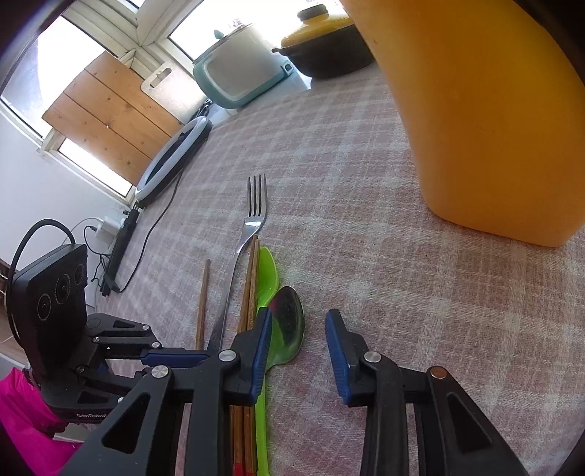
The 3D distance between pixel (332, 185) and pixel (249, 356) comes to 5.4 inches.
Measured from the camera, pixel (346, 209) is 6.0 inches away.
Between pixel (169, 86) and pixel (329, 163), the distance is 26.3 inches.
In this image, the depth of pixel (164, 319) is roughly 8.6 inches.
